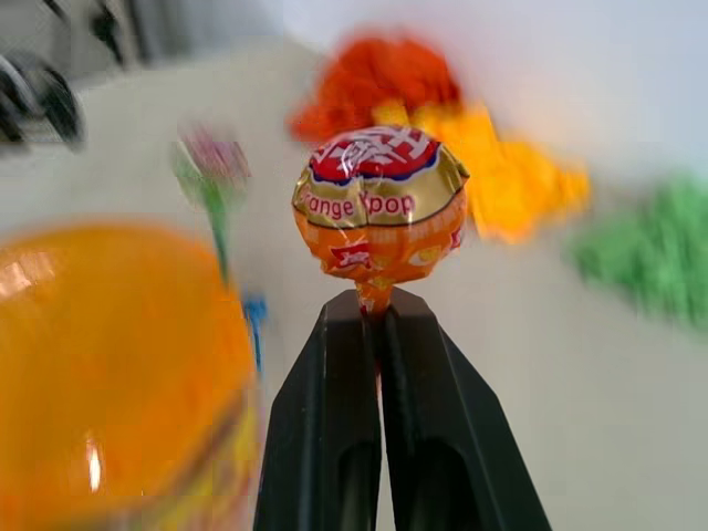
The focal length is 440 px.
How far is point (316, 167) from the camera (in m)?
0.082
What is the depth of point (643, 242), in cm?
48.4
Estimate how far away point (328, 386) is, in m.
0.064
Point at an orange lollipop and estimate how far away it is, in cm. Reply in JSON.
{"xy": [379, 205], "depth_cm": 7.4}
